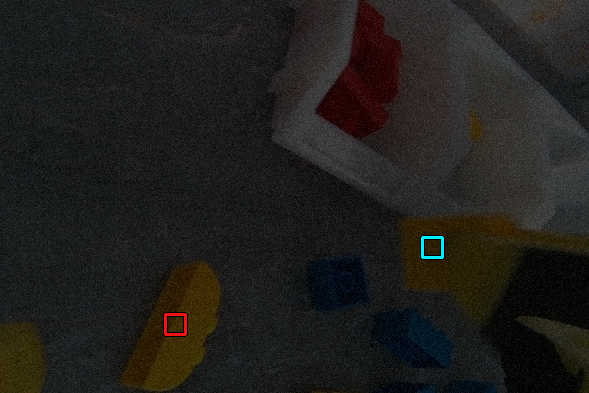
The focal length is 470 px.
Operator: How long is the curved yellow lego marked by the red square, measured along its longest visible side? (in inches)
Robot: 2.5 inches.
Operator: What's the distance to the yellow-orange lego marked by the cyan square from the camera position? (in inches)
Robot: 8.3 inches.
